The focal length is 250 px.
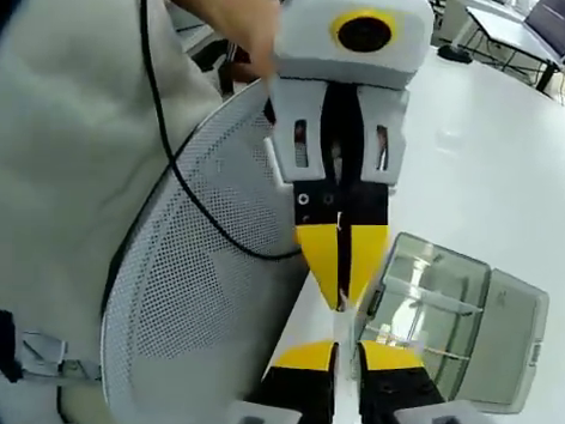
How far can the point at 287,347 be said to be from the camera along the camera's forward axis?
25.7cm

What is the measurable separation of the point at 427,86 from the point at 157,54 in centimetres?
49.1

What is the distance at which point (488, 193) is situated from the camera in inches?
11.10

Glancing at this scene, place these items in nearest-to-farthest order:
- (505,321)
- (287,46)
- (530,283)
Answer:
1. (287,46)
2. (505,321)
3. (530,283)

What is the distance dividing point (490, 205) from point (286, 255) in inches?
11.80

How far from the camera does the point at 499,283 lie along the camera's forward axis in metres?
0.197

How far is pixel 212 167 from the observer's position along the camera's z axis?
240 mm

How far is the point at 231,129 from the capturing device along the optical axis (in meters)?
0.248

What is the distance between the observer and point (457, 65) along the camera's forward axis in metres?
0.453

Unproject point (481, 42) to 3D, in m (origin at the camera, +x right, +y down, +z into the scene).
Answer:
(1.755, -1.726, 1.443)

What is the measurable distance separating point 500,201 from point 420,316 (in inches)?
8.68

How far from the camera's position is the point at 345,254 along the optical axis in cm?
12.4

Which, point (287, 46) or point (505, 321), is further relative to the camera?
point (505, 321)

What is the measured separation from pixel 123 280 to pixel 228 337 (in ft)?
0.451

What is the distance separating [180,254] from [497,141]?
1.684 ft

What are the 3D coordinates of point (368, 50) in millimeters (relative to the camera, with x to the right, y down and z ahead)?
(33, -71, 89)

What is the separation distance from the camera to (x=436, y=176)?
31.5cm

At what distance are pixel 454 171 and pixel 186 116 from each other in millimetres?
361

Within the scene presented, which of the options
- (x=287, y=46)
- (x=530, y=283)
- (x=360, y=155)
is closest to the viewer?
(x=287, y=46)

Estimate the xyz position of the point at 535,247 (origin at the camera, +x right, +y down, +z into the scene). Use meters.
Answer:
(0.357, 0.045, 0.223)

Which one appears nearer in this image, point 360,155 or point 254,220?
point 360,155

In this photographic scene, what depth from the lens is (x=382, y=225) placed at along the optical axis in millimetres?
118

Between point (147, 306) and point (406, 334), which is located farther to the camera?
point (406, 334)
